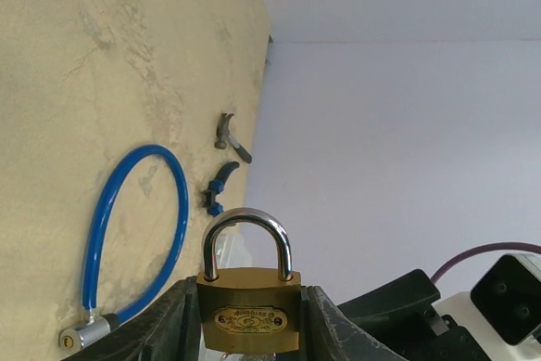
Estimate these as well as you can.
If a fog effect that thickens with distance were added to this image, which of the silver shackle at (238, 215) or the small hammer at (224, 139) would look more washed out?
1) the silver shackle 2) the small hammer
2)
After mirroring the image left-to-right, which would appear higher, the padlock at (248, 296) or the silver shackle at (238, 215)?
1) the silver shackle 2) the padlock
1)
